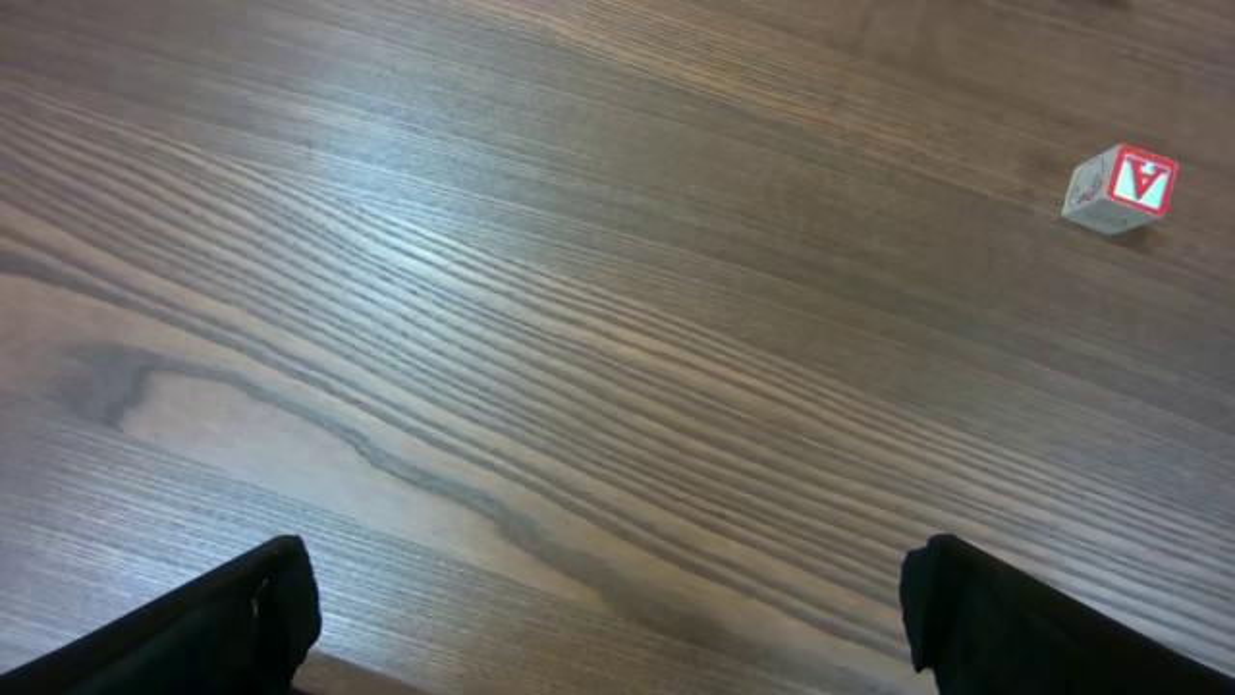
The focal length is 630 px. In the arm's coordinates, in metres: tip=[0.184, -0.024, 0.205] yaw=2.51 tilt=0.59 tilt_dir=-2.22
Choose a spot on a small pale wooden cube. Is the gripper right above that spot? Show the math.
Small pale wooden cube: pixel (1122, 186)
Going straight down, the gripper lands at: (612, 474)
Gap right in the image ≈ 0.245 m
Gap up in the image ≈ 0.141 m
Image right, in the arm's axes = (cos(yaw), sin(yaw)) = (cos(2.51), sin(2.51)) = (-0.807, 0.590)
Image up, in the arm's axes = (-sin(yaw), cos(yaw)) = (-0.590, -0.807)
Move = gap right × image right + gap up × image up = 0.245 × (-0.807, 0.590) + 0.141 × (-0.590, -0.807) = (-0.281, 0.031) m
Goal = tip + move = (0.184, -0.024) + (-0.281, 0.031) = (-0.097, 0.007) m
Distance to move = √((-0.281)² + 0.031²) = 0.283 m
Lined up (within 0.02 m)? 0.283 ≥ 0.02, so no
